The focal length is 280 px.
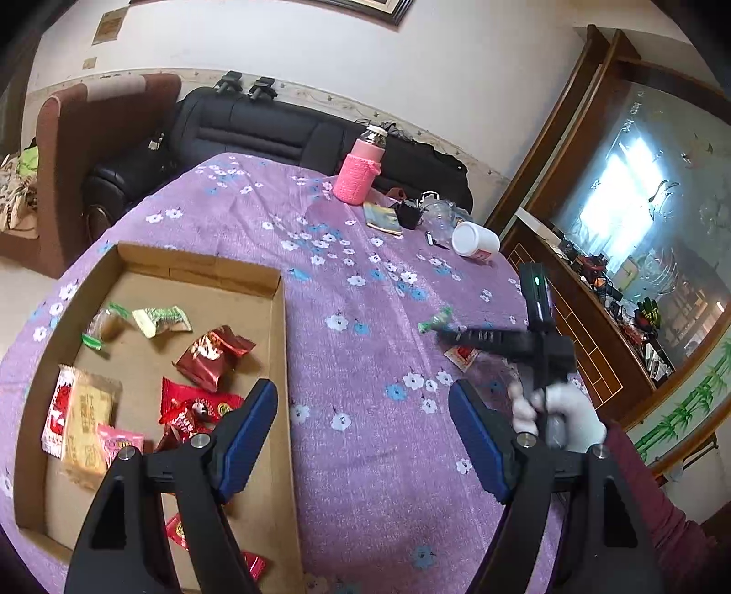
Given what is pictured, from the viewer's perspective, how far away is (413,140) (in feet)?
4.921

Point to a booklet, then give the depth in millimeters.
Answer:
(382, 218), 604 millimeters

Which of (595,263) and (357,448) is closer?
(357,448)

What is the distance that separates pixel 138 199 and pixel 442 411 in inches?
53.20

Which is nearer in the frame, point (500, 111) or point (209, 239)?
point (209, 239)

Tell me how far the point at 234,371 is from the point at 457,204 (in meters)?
1.692

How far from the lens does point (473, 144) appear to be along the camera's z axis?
5.146 feet

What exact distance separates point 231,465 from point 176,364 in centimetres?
17.0

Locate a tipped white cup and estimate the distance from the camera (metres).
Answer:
(474, 240), 0.609 metres

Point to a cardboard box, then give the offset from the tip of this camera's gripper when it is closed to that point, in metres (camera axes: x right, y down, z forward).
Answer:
(278, 329), offset (-0.079, -0.014, 0.122)

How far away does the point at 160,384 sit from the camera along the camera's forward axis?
181mm

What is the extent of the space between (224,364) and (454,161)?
1815mm

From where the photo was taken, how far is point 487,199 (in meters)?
1.828

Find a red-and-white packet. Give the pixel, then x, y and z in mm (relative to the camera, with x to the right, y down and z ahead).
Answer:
(462, 356), at (140, 70, 378)

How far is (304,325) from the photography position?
304mm

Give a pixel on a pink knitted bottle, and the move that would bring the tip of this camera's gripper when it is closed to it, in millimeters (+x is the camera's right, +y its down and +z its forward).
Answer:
(358, 167), offset (-11, -337, 425)

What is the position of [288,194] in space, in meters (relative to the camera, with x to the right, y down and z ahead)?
(-0.153, -0.229, 0.527)

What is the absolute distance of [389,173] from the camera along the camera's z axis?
57.55 inches

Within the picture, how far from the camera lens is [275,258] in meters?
0.351

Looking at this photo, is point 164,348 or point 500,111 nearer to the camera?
point 164,348

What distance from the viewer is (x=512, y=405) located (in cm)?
25.7

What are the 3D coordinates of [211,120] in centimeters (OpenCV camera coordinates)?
(-80.7, -99.3, 108.5)

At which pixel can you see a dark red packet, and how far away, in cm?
(213, 353), 19.9 cm
